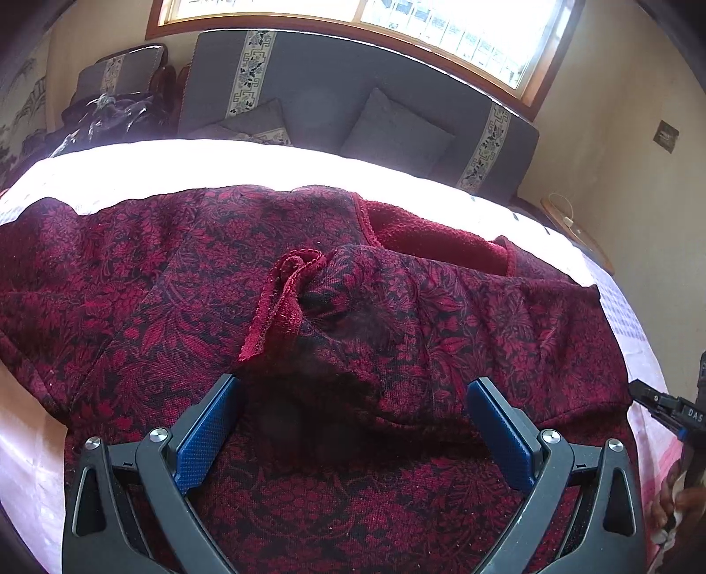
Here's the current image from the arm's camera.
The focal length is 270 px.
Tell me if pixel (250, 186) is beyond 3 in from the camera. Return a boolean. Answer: True
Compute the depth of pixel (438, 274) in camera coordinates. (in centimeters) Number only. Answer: 16.5
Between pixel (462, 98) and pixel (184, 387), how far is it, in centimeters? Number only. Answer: 119.9
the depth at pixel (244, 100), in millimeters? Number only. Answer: 764
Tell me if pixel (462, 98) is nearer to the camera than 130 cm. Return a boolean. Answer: True
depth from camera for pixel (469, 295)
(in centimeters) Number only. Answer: 16.5
